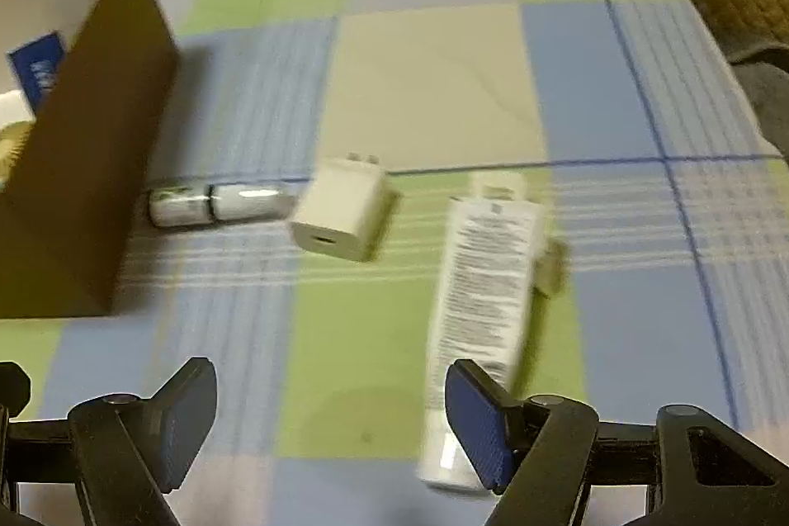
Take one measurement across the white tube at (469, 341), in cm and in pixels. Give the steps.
True span: about 4.4 cm
Edge pixels: (429, 334), (522, 350)
Span in pixels = sqrt((522 - 429)^2 + (350 - 334)^2) = 94 px
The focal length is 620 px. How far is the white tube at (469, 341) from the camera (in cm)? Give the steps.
Distance from the camera = focal length * true span / span in pixels = 620 * 4.4 / 94 = 29.0 cm
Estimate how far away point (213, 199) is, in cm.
37.0
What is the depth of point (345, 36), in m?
0.475
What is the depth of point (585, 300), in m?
0.304
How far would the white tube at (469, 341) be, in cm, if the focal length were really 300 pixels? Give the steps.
Distance from the camera = focal length * true span / span in pixels = 300 * 4.4 / 94 = 14.0 cm
